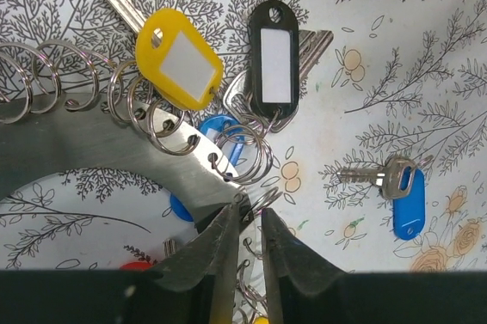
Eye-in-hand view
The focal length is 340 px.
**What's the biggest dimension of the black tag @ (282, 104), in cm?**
The actual length of the black tag @ (282, 104) is close to 4.7 centimeters.

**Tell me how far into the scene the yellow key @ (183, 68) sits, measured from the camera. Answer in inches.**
The estimated depth of the yellow key @ (183, 68) from the camera is 4.4 inches.

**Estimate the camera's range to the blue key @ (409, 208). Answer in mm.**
The blue key @ (409, 208) sits 203 millimeters from the camera.

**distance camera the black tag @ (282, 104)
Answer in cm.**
The black tag @ (282, 104) sits 14.6 centimeters from the camera.

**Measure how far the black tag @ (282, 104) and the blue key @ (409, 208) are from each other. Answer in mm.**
The black tag @ (282, 104) and the blue key @ (409, 208) sit about 112 millimeters from each other.

